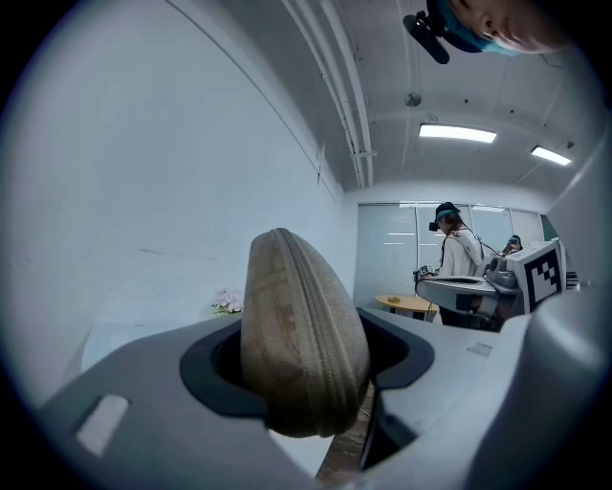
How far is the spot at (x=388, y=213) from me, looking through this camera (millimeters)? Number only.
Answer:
2318
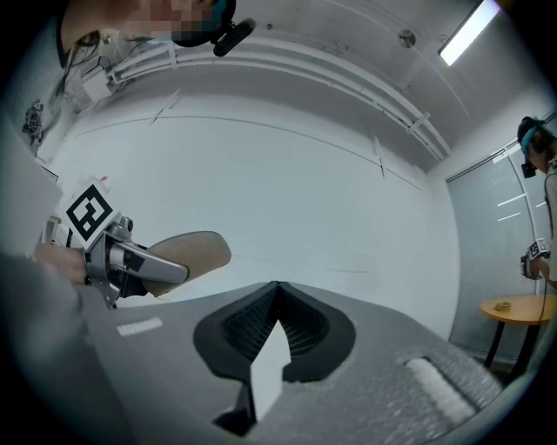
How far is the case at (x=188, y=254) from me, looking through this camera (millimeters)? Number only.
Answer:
186
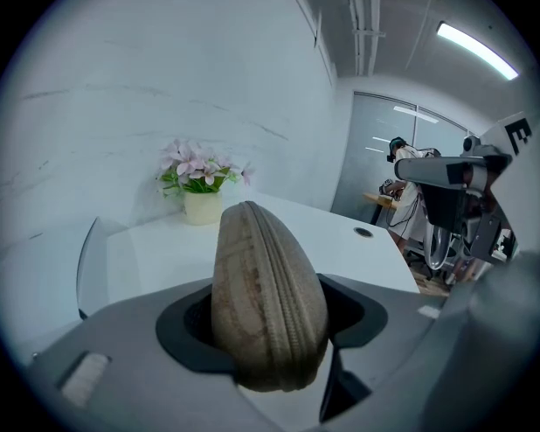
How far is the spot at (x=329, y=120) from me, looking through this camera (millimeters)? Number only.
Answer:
1494
